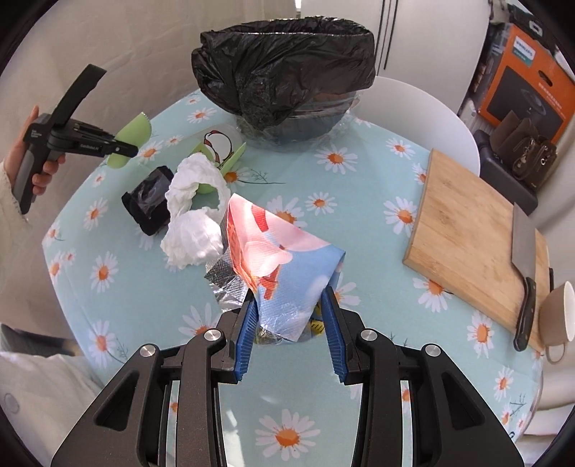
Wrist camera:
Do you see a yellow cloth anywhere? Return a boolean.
false
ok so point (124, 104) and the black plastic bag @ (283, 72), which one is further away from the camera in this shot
point (124, 104)
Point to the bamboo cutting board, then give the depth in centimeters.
(466, 230), 23.2 cm
